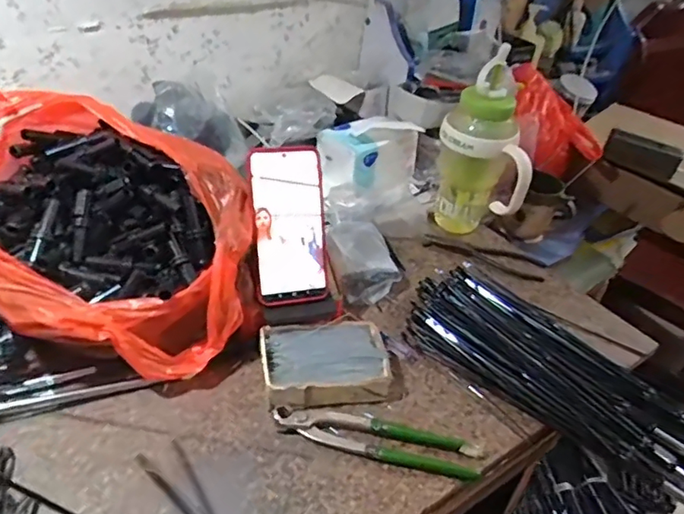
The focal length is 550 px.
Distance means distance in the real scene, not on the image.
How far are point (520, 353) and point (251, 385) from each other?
29.9 centimetres

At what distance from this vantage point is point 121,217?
560mm

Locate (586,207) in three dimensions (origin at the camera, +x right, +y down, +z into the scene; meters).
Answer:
(0.452, -0.092, 1.012)

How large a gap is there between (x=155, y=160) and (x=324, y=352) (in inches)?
10.42

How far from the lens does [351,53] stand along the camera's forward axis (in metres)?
1.007

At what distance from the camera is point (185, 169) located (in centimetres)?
56.2

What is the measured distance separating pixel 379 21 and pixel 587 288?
68.2cm

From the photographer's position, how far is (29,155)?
0.586 metres

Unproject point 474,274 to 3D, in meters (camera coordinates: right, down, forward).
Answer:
(0.174, 0.023, 0.719)

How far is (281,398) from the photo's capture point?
54.0 cm

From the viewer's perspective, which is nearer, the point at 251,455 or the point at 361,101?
the point at 251,455

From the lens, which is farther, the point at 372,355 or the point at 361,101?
the point at 361,101

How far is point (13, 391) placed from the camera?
52.5 centimetres

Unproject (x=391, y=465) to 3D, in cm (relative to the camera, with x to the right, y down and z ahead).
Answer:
(4.7, 19.7, 51.6)

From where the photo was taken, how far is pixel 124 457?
0.498 m

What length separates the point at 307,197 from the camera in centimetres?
58.3

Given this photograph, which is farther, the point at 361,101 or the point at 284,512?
the point at 361,101

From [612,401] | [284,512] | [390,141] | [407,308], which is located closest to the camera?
[284,512]

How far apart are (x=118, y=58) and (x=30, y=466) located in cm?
55.0

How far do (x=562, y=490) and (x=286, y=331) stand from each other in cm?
86.1

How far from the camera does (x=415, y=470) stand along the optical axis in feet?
1.688

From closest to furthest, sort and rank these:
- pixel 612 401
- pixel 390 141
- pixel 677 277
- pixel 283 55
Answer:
pixel 612 401 < pixel 390 141 < pixel 283 55 < pixel 677 277

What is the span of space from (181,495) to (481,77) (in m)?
0.590
